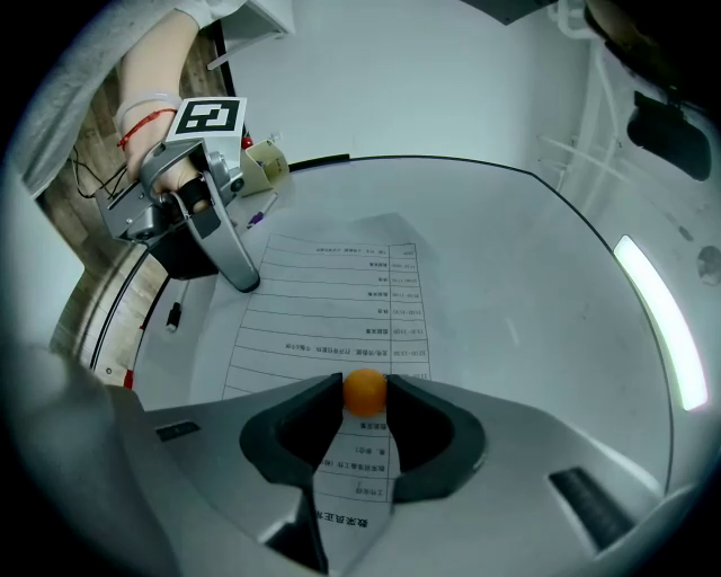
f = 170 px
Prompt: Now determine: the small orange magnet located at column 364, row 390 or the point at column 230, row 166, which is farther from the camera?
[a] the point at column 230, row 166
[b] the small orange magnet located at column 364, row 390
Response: a

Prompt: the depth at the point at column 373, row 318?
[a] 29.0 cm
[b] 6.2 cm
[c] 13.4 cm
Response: c

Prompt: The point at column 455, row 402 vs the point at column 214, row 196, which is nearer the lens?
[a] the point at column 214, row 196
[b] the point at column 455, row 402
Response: b

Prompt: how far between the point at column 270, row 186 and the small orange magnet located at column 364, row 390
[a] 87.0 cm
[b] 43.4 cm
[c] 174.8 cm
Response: b

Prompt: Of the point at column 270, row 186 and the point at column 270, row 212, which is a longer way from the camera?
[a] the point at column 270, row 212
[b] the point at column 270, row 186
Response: b

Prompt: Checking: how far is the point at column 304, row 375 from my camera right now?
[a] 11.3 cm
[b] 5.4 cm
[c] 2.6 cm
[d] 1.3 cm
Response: a

